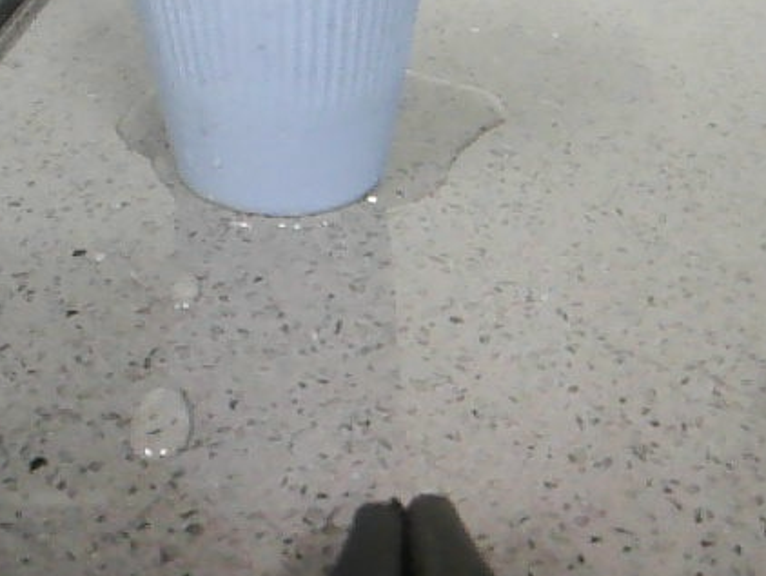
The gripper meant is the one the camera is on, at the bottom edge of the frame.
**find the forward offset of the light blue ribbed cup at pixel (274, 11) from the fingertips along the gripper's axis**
About 0.096 m

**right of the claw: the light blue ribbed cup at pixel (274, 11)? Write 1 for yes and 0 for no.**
0

